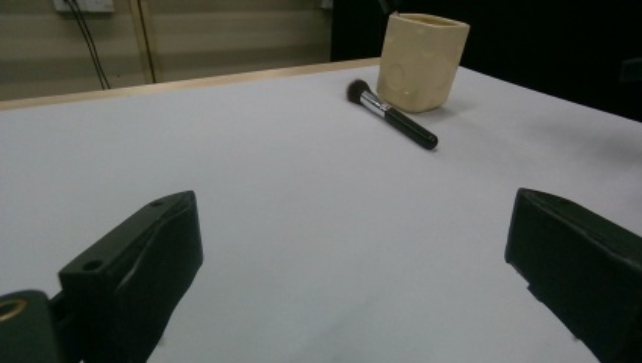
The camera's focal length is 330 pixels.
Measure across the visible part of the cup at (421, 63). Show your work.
Real size: about 9.4 cm
Opposite edges: (382, 56), (455, 70)
Size in the image = sqrt((455 - 382)^2 + (70 - 56)^2) = 74 px
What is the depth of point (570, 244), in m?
0.074
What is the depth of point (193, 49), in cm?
145.8
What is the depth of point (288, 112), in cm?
40.2
